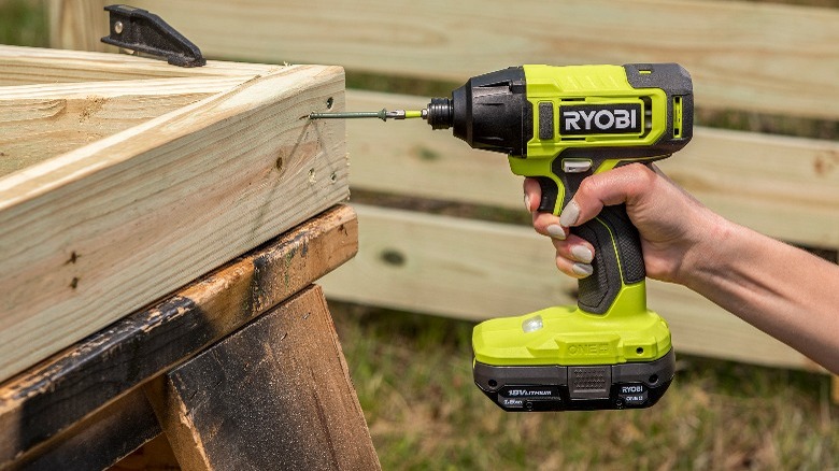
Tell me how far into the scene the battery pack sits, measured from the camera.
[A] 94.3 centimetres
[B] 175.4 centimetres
[A]
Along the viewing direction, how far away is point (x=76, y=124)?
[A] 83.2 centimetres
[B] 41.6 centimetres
[A]
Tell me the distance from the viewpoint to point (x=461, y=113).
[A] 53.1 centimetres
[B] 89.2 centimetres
[B]
